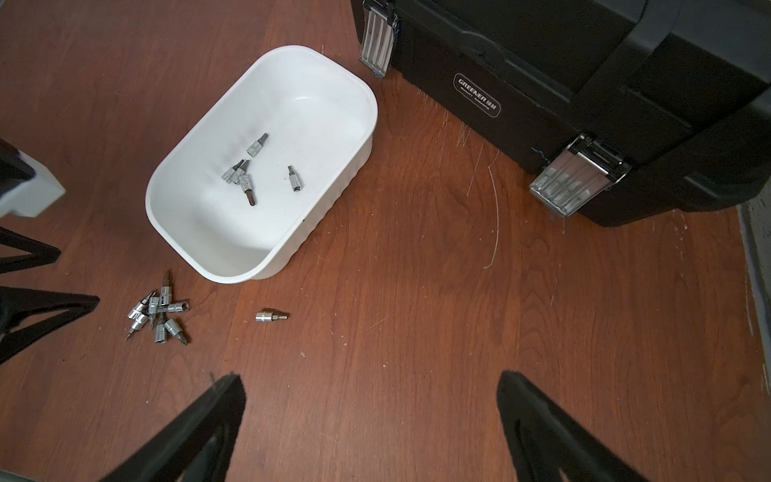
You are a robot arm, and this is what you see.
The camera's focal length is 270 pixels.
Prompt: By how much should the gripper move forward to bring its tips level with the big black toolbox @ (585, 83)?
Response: About 16.1 centimeters.

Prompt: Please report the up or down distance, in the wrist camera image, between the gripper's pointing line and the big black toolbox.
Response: Up 9.4 centimeters.

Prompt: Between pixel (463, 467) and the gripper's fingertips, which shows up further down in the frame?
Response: Pixel (463, 467).

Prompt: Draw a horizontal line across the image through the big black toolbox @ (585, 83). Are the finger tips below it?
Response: Yes.

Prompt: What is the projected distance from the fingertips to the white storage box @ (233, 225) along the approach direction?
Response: About 23.2 centimeters.

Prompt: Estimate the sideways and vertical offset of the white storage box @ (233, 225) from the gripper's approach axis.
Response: Left 17.1 centimeters / down 4.5 centimeters.

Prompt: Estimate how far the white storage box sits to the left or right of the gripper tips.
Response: Left 17.1 centimeters.

